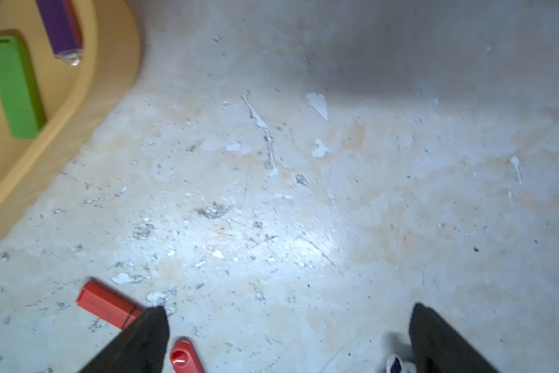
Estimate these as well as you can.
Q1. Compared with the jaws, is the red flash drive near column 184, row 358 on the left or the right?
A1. left

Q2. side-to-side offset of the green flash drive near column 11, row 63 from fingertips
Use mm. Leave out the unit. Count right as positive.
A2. -170

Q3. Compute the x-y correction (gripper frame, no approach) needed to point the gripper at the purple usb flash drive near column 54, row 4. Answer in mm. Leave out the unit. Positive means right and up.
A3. (-139, 88)

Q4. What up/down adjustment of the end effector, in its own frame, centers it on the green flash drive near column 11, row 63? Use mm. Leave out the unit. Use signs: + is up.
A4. 57

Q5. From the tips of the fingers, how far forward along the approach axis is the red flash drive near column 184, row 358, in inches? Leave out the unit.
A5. 3.0

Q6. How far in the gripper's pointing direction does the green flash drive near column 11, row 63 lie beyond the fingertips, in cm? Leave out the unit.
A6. 12.3

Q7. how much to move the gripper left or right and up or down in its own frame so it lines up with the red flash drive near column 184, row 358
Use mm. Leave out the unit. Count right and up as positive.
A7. (-77, -142)

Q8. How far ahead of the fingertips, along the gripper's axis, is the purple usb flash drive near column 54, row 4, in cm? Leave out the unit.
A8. 13.2

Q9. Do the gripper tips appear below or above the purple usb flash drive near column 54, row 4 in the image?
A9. below

